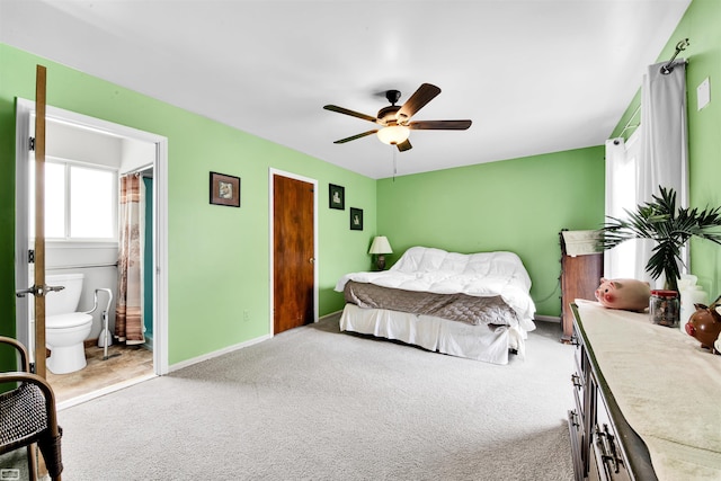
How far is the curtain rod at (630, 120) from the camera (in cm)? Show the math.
Opposite edges: (640, 104), (620, 136)
Physical size ~ 31.9 cm
Apparent size = sqrt((640 - 620)**2 + (136 - 104)**2) = 38 px
Focal length ~ 300 px
Depth = focal length * physical size / apparent size = 300 * 31.9 / 38 = 251.8 cm
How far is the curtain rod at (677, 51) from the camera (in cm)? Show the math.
Opposite edges: (687, 38), (663, 74)
Physical size ~ 23.5 cm
Apparent size = sqrt((687 - 663)**2 + (74 - 38)**2) = 43 px
Depth = focal length * physical size / apparent size = 300 * 23.5 / 43 = 164.0 cm
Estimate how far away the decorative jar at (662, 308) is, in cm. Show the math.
Opposite edges: (665, 289), (665, 326)
Physical size ~ 15.5 cm
Apparent size = 326 - 289 = 37 px
Depth = focal length * physical size / apparent size = 300 * 15.5 / 37 = 125.7 cm
